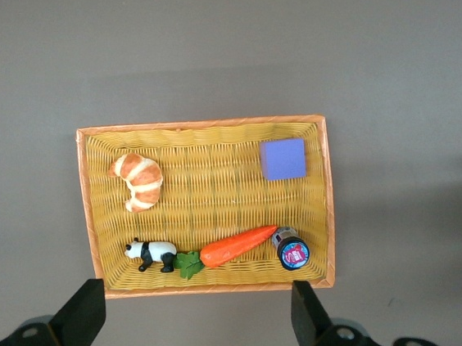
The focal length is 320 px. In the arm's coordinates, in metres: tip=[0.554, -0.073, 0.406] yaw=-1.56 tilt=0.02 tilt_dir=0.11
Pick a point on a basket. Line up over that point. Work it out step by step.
Basket: at (218, 196)
Where the gripper would land: (213, 198)
Error right in the image ≈ 0.009 m
Error up in the image ≈ 0.002 m
Image right, in the arm's axes = (cos(yaw), sin(yaw)) = (cos(-1.56), sin(-1.56)) = (0.011, -1.000)
Image up, in the arm's axes = (-sin(yaw), cos(yaw)) = (1.000, 0.011)
Move = error right × image right + error up × image up = 0.009 × (0.011, -1.000) + 0.002 × (1.000, 0.011) = (0.002, -0.009) m
Target = tip + move = (0.554, -0.073) + (0.002, -0.009) = (0.556, -0.082) m
Length of the move = √(0.002² + (-0.009)²) = 0.009 m
Lined up to begin with (within 0.02 m)? 0.009 < 0.02, so yes
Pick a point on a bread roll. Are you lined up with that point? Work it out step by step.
Bread roll: at (142, 173)
Where the gripper would land: (213, 198)
Error right in the image ≈ -0.113 m
Error up in the image ≈ 0.048 m
Image right, in the arm's axes = (cos(yaw), sin(yaw)) = (cos(-1.56), sin(-1.56)) = (0.011, -1.000)
Image up, in the arm's axes = (-sin(yaw), cos(yaw)) = (1.000, 0.011)
Move = error right × image right + error up × image up = -0.113 × (0.011, -1.000) + 0.048 × (1.000, 0.011) = (0.047, 0.114) m
Target = tip + move = (0.554, -0.073) + (0.047, 0.114) = (0.601, 0.041) m
Length of the move = √(0.047² + 0.114²) = 0.123 m
Lined up (within 0.02 m)? 0.123 ≥ 0.02, so no
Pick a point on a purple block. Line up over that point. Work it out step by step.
Purple block: at (283, 161)
Where the gripper would land: (213, 198)
Error right in the image ≈ 0.114 m
Error up in the image ≈ 0.064 m
Image right, in the arm's axes = (cos(yaw), sin(yaw)) = (cos(-1.56), sin(-1.56)) = (0.011, -1.000)
Image up, in the arm's axes = (-sin(yaw), cos(yaw)) = (1.000, 0.011)
Move = error right × image right + error up × image up = 0.114 × (0.011, -1.000) + 0.064 × (1.000, 0.011) = (0.065, -0.113) m
Target = tip + move = (0.554, -0.073) + (0.065, -0.113) = (0.619, -0.186) m
Length of the move = √(0.065² + (-0.113)²) = 0.130 m
Lined up to begin with (within 0.02 m)? 0.130 ≥ 0.02, so no
